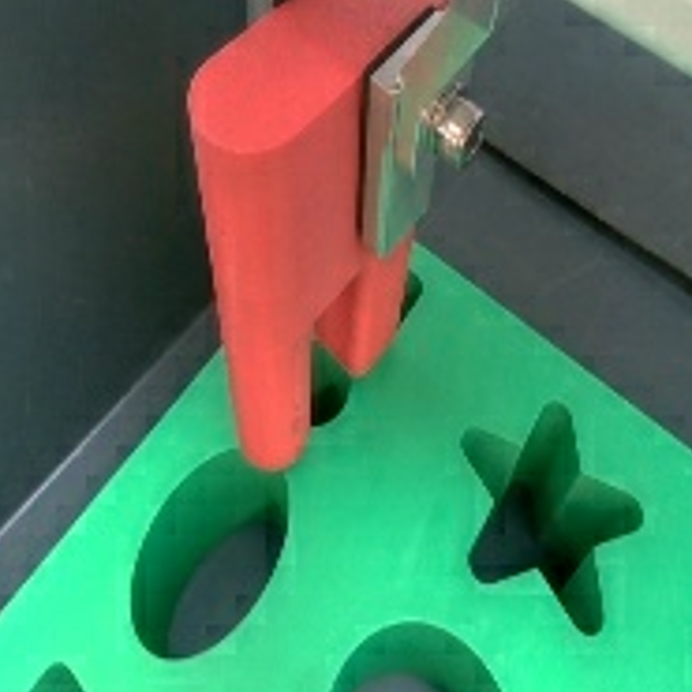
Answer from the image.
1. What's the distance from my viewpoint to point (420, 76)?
0.106 m
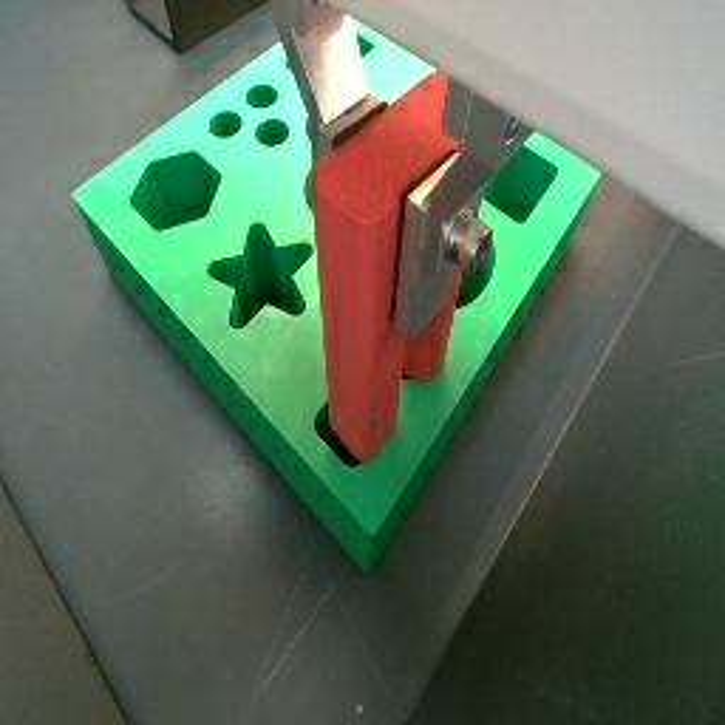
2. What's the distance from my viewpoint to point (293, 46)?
0.112 m
